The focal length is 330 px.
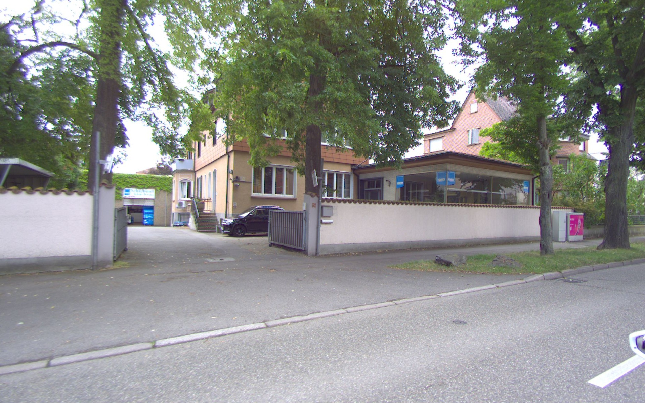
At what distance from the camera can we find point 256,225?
56.1ft

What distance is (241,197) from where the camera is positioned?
1880 cm

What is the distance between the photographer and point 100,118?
875 cm

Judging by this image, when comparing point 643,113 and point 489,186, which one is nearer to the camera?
point 643,113

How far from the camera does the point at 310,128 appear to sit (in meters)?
11.9

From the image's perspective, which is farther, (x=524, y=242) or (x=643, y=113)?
(x=643, y=113)

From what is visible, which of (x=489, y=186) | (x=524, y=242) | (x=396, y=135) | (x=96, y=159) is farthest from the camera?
(x=489, y=186)

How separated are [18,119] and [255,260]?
24.9ft

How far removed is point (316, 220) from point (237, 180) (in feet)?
31.2

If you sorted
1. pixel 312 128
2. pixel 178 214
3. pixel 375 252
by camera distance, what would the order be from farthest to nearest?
pixel 178 214
pixel 312 128
pixel 375 252

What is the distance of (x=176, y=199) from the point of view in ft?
97.3

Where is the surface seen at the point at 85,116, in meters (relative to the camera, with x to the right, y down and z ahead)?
(-7.13, -2.50, 9.86)

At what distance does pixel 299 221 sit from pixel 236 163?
9.28 metres

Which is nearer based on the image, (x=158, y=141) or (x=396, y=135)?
(x=396, y=135)

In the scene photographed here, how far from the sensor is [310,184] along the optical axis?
11847 mm

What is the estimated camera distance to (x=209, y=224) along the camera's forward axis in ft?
66.6

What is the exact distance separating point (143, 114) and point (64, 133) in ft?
10.2

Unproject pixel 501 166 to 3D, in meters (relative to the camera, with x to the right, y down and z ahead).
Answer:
(10.48, -2.17, 19.64)

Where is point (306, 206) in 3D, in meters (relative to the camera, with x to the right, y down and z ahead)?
(-0.58, 0.09, 10.48)

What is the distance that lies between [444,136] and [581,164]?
1430 cm

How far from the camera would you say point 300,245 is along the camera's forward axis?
35.0ft

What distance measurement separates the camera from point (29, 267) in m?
7.05

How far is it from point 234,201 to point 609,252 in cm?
1649
